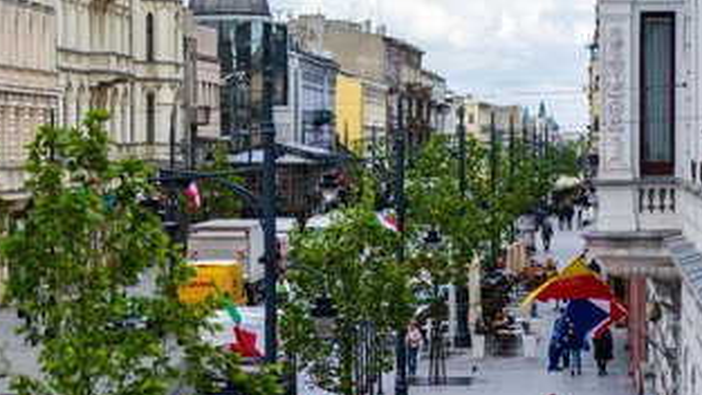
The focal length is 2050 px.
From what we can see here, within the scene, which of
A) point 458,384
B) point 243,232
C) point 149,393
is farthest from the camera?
point 243,232

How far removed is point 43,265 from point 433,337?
117 feet

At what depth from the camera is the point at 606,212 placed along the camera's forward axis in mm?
28492

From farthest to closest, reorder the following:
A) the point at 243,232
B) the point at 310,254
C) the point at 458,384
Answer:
the point at 243,232, the point at 458,384, the point at 310,254

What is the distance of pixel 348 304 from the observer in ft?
127

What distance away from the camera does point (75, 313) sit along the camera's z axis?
17.4 meters

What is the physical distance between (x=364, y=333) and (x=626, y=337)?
20563mm

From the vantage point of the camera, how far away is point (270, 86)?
981 inches

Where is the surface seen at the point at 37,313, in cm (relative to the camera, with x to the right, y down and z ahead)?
(-269, 99, 1763)

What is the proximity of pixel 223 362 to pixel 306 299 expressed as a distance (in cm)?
2163

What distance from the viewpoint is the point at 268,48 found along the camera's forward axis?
2648 centimetres

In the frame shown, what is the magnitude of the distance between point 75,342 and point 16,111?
6205 cm

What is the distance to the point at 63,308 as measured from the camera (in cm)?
1734

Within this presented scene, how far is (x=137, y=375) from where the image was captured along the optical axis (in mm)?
17100

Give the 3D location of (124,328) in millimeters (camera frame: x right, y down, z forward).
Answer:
(-1915, 1110, 17398)

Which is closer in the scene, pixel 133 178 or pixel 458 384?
pixel 133 178

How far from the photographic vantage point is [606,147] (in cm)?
3024

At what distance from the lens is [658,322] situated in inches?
1405

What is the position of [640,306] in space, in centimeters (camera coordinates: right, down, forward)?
(674, 253, 4780)

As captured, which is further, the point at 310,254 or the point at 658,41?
the point at 310,254

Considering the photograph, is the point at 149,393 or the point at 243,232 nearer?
the point at 149,393

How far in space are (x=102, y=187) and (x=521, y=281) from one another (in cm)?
5607

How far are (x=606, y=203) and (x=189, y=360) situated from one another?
1215 cm
